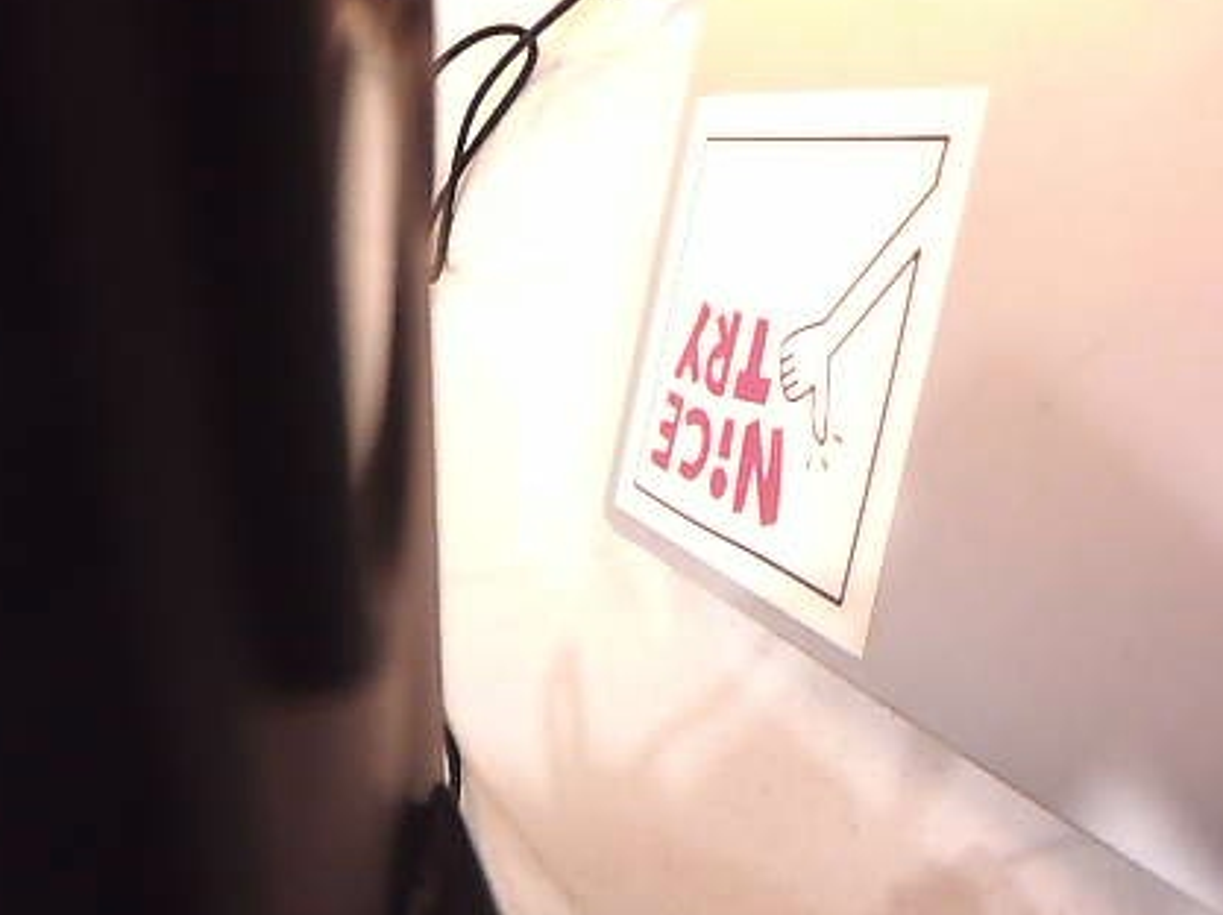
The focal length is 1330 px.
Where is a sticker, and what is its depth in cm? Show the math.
Position in the image: (813, 215)
Opposite edges: (733, 580), (842, 90)
Apparent span = sqrt((842 - 733)**2 + (580 - 90)**2) = 502 px
Actual span ~ 9.1 cm
Depth = focal length * actual span / apparent span = 1330 * 9.1 / 502 = 24.1 cm
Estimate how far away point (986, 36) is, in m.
0.205
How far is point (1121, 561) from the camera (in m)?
0.167
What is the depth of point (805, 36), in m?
0.253
